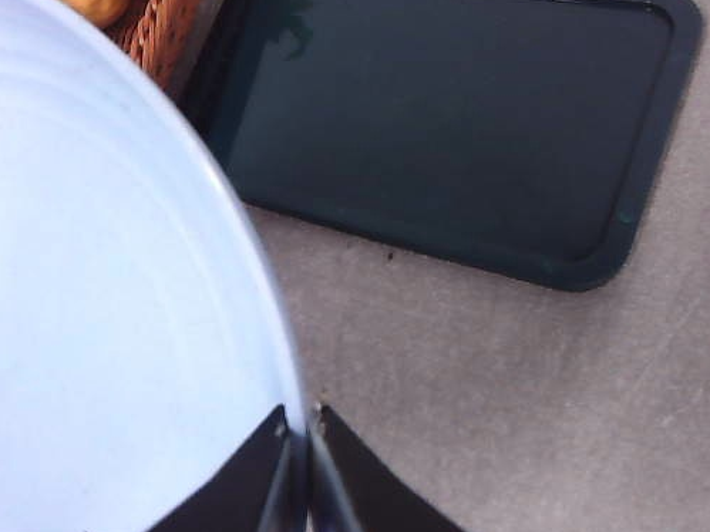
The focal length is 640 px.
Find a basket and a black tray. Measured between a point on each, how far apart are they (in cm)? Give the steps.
Basket: at (152, 29), depth ~ 34.6 cm
Black tray: at (475, 118), depth ~ 33.6 cm
Gap across the image ~ 17.8 cm
Depth gap = 34.6 - 33.6 = 1.0 cm
Straight-line distance = sqrt(gap across the image**2 + depth gap**2) = sqrt(17.8**2 + 1.0**2) = 17.8 cm
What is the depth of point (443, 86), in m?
0.347
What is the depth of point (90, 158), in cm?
14.8
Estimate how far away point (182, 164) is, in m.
0.132
